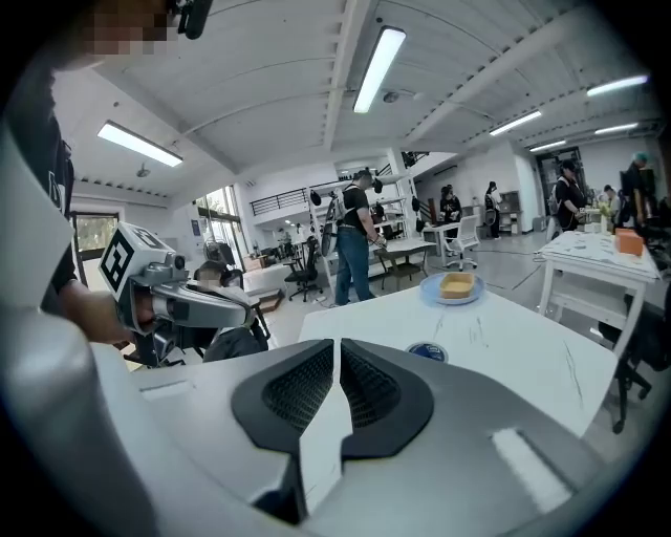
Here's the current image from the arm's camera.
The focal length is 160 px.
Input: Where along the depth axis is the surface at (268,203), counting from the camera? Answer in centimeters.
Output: ~510.1 cm
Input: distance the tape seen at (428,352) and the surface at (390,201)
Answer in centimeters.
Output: ~303.2 cm
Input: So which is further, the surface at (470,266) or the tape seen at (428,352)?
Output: the surface at (470,266)
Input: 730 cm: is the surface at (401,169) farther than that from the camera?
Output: no
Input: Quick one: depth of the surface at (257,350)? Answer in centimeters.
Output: ~88.2 cm
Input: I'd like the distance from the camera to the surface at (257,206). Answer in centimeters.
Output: ~506.2 cm
